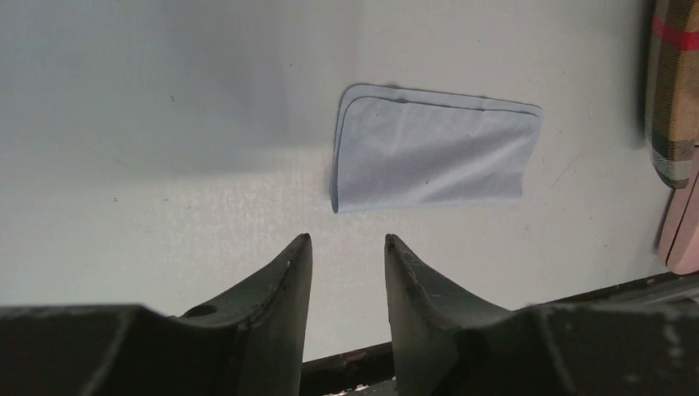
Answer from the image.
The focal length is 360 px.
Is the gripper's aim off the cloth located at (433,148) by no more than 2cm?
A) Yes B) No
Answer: B)
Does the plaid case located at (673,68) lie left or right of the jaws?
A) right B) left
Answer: A)
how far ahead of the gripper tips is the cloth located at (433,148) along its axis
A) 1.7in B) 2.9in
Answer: B)
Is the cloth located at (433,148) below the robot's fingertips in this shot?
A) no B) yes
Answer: A)
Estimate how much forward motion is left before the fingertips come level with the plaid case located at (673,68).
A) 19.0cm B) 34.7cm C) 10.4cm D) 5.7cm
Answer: C)
